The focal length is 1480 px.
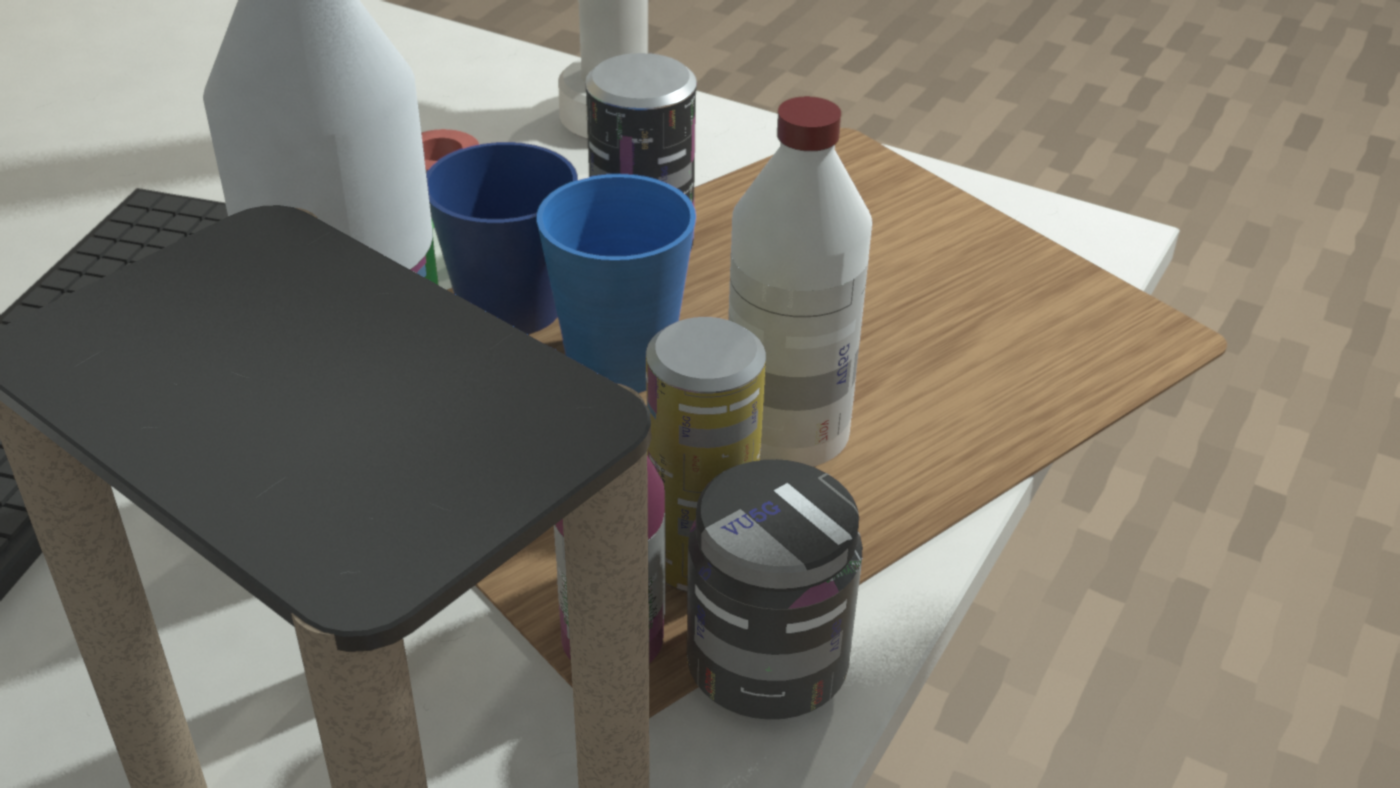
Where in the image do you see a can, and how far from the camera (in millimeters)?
[700, 418], 644 millimeters

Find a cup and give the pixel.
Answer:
[497,248]

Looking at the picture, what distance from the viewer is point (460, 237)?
825mm

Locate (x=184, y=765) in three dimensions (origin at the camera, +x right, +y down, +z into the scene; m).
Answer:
(-0.206, 0.149, 0.591)

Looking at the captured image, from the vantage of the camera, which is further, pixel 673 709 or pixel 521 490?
pixel 673 709

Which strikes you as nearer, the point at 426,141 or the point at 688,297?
the point at 688,297

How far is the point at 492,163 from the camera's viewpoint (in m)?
0.882

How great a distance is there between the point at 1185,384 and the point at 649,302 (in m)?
1.432

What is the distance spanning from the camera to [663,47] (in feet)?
9.234

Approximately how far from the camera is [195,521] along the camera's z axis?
41.1 centimetres

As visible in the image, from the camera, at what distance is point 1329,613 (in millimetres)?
1714

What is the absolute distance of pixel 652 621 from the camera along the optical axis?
66.9cm

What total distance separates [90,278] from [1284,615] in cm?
136.7

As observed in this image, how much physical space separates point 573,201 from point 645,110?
7.6cm

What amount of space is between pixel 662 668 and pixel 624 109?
0.341 metres

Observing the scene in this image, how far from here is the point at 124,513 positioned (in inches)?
29.94

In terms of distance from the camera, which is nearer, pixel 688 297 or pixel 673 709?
pixel 673 709

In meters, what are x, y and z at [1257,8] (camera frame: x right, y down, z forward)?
(1.132, -0.782, 2.996)

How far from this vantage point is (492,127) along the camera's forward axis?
1.079 m
